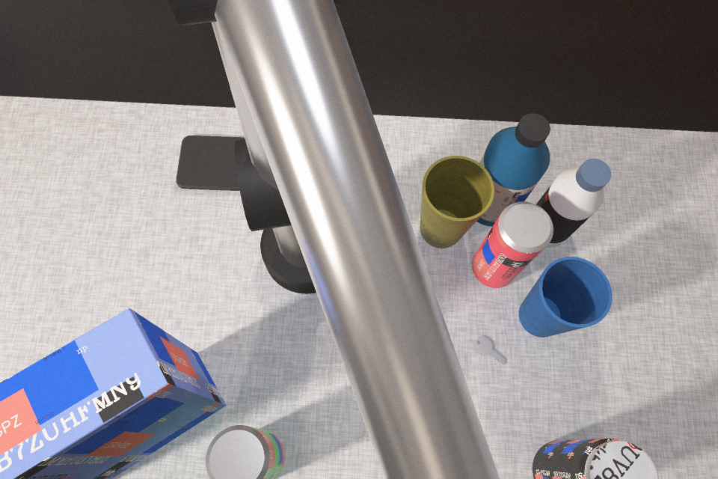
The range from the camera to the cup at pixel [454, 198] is 665 mm.
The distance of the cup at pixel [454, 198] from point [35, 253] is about 491 mm.
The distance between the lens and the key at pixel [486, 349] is 638 mm.
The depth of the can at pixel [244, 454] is 472 mm.
